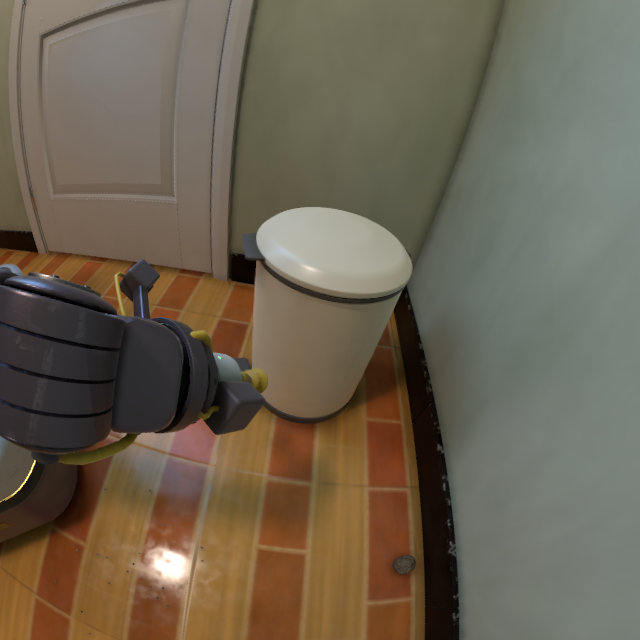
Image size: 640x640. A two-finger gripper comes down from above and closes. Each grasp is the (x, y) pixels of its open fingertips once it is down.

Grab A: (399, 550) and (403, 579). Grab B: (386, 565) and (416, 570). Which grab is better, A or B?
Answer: A

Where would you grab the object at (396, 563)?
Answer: [[402, 550], [402, 579]]

